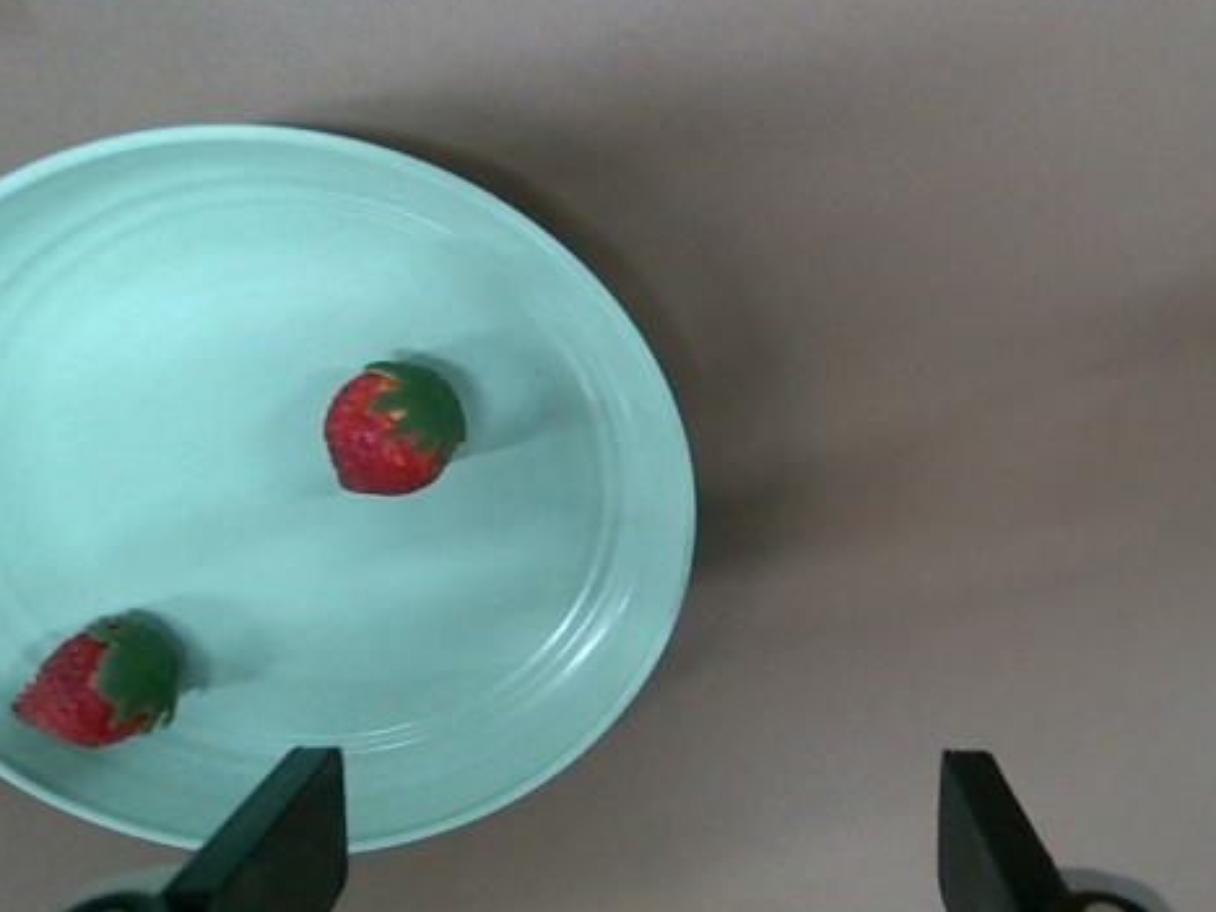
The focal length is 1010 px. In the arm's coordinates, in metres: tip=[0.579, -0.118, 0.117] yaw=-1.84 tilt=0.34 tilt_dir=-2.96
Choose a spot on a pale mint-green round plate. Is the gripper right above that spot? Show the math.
Pale mint-green round plate: at (552, 614)
Spot straight below the gripper: (603, 466)
Gap right in the image ≈ -0.018 m
Gap up in the image ≈ -0.044 m
Image right, in the arm's axes = (cos(yaw), sin(yaw)) = (cos(-1.84), sin(-1.84)) = (-0.266, -0.964)
Image up, in the arm's axes = (-sin(yaw), cos(yaw)) = (0.964, -0.266)
Move = gap right · image right + gap up · image up = -0.018 · (-0.266, -0.964) + (-0.044) · (0.964, -0.266) = (-0.038, 0.029) m
New position = tip + move = (0.579, -0.118) + (-0.038, 0.029) = (0.541, -0.089) m
Length of the move = √((-0.038)² + 0.029²) = 0.048 m
Lined up (within 0.02 m)? 0.048 ≥ 0.02, so no
